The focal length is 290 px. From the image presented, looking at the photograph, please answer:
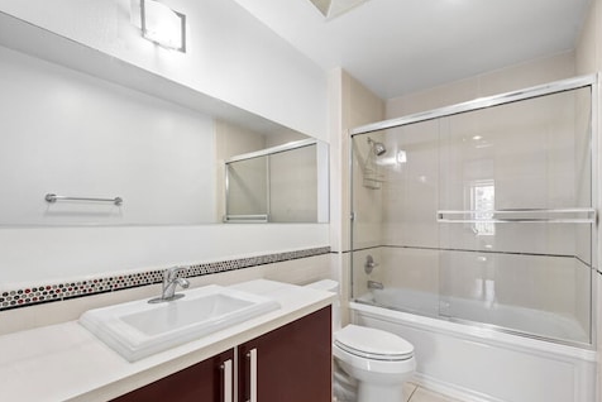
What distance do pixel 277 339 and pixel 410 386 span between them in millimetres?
1457

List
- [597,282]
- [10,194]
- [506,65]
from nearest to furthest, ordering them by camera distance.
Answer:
[10,194], [597,282], [506,65]

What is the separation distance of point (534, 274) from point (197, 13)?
281cm

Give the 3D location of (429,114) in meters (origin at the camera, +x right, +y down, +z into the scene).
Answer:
(0.95, -0.63, 2.27)

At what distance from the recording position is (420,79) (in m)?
2.67

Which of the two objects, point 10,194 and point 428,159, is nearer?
point 10,194

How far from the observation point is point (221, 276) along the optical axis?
4.82 feet

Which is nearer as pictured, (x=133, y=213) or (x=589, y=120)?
(x=133, y=213)

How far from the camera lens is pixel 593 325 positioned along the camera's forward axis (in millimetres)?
1502

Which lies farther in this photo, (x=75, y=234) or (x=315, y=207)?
(x=315, y=207)

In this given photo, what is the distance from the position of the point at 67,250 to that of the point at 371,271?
2.21 m

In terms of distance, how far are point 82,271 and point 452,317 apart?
2.17 meters

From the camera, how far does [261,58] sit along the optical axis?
1.88m

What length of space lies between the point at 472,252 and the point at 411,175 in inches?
32.9

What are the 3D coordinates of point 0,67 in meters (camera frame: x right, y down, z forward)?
(-0.97, -0.42, 0.94)

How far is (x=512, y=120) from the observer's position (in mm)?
2344

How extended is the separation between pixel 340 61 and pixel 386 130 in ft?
2.21

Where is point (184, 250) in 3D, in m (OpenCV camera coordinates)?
(-0.56, 0.25, 1.34)

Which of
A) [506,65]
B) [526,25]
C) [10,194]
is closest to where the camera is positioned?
[10,194]

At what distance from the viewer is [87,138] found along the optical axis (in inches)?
43.3

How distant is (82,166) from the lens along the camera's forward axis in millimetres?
1076

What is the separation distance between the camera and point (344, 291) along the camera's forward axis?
227 centimetres

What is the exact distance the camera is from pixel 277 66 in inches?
78.8
